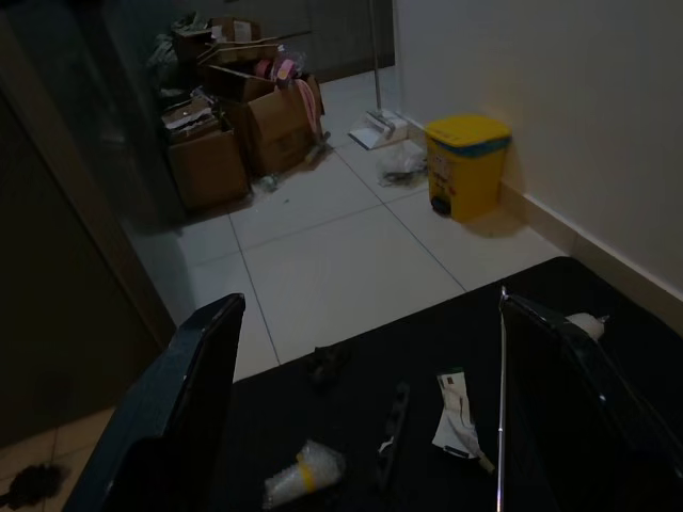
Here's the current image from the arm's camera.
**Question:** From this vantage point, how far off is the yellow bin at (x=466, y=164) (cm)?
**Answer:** 126.2 centimetres

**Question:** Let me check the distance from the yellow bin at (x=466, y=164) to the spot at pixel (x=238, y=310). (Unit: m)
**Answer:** 1.246 metres

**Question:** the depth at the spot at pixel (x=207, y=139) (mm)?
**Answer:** 1469 millimetres

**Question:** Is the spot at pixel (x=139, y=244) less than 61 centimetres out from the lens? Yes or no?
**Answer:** no

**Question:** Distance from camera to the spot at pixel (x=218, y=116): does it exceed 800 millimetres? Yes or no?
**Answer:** yes

